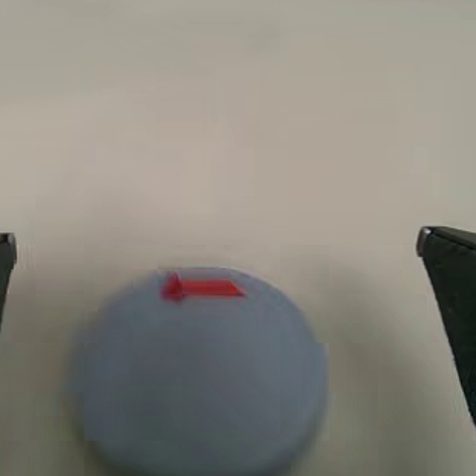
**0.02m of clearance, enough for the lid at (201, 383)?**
no

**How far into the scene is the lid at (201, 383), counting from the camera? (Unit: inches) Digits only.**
4.2

